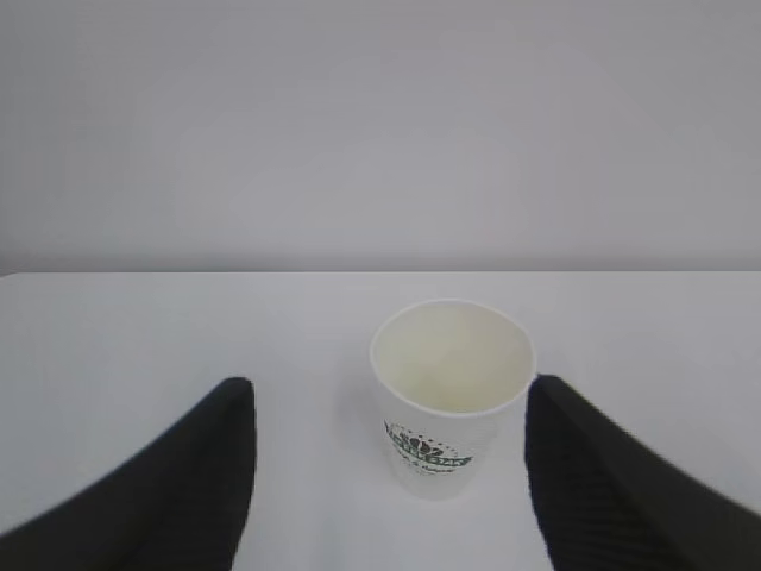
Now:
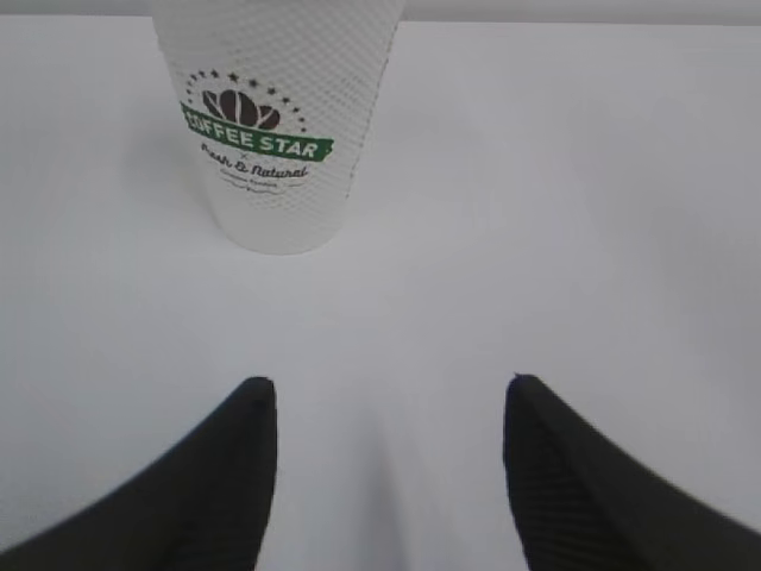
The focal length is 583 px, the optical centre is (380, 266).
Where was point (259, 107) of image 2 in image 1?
[432, 448]
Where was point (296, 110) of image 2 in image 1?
[453, 450]
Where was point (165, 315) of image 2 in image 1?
[361, 543]
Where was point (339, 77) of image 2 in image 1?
[479, 438]
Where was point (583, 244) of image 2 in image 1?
hidden
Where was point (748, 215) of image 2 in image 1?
out of view
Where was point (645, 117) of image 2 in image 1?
[725, 385]
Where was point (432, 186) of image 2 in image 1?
hidden
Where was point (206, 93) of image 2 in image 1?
[402, 434]
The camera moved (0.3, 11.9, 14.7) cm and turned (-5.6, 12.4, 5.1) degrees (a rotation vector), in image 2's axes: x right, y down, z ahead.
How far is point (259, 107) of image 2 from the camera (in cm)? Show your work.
Match in image 1: (432, 448)
Lens distortion: small
Corrected for the turn = (432, 448) rotated by (5.6, -12.4, -5.1) degrees = (319, 388)
Shift in y = 388 - 107 = 281 px
Pixels from centre = 388 - 266 = 122 px
Depth = (focal length × move down - pixels from centre × move ahead) / shift = (583 × 11.9 - 122 × 14.7) / 281 = (6937.7 - 1793.4) / 281 = 5144.3 / 281 = 18.3 cm
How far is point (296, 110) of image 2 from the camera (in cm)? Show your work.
Match in image 1: (453, 450)
Lens distortion: small
Corrected for the turn = (453, 450) rotated by (5.6, -12.4, -5.1) degrees = (339, 387)
Shift in y = 387 - 110 = 277 px
Pixels from centre = 387 - 266 = 121 px
Depth = (focal length × move down - pixels from centre × move ahead) / shift = (583 × 11.9 - 121 × 14.7) / 277 = (6937.7 - 1778.7) / 277 = 5159 / 277 = 18.6 cm
